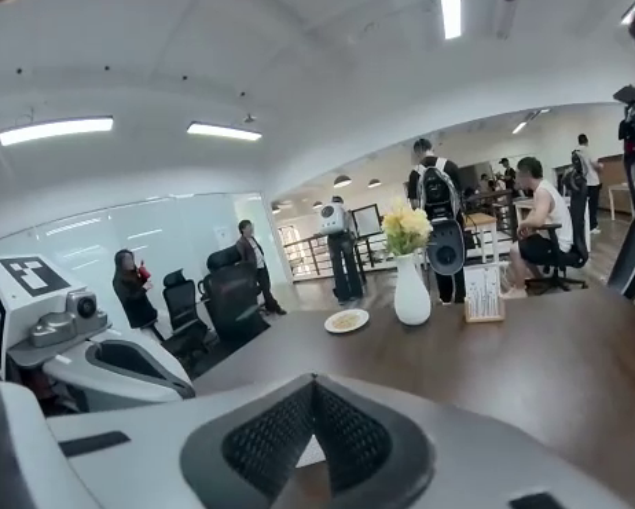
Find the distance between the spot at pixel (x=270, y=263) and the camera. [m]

4.48

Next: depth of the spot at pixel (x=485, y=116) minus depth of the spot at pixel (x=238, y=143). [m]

-1.74

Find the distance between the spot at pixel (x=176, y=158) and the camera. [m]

3.16

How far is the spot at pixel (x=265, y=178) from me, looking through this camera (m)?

4.61

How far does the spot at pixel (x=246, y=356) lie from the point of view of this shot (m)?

0.61

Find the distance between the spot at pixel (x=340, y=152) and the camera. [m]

3.60

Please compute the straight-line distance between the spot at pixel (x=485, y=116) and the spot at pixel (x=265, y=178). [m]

4.34

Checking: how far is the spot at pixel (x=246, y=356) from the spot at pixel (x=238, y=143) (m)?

4.58

